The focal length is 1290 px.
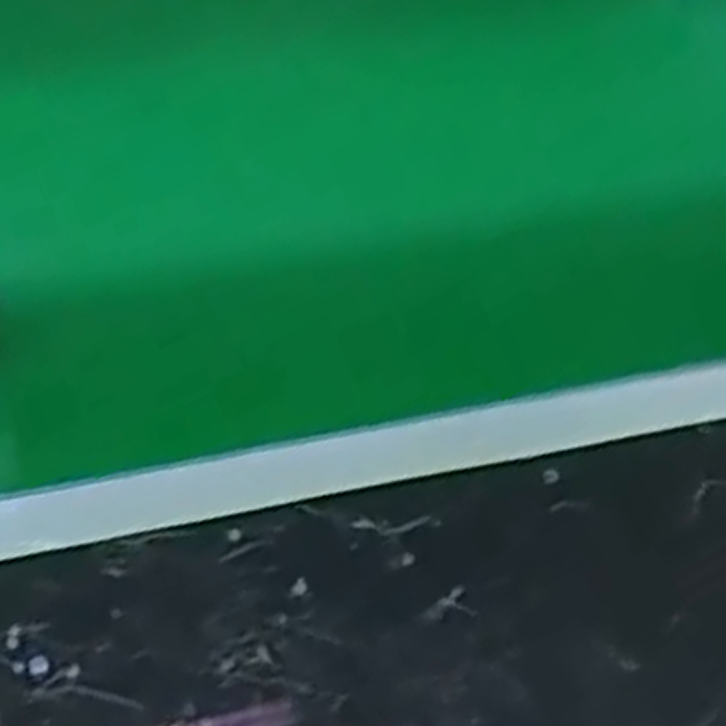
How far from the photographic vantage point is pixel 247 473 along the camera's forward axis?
1.781 feet

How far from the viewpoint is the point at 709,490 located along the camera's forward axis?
0.545 meters

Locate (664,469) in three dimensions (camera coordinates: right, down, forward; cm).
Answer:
(12.7, 4.6, 54.9)

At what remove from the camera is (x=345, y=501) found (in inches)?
20.40

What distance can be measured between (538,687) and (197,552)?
0.137 meters

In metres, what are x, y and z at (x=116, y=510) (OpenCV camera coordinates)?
(-0.098, 0.059, 0.506)

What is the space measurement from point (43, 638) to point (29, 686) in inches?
0.74

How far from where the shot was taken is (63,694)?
17.65 inches

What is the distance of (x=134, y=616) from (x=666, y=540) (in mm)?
215

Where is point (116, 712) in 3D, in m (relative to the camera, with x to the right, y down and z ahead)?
(-0.087, 0.123, 0.445)

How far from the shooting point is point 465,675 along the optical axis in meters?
0.464

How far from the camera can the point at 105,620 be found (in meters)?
0.468

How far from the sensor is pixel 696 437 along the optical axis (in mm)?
563

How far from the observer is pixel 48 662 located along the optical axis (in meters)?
0.456

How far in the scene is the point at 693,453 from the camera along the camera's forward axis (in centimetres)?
55.7
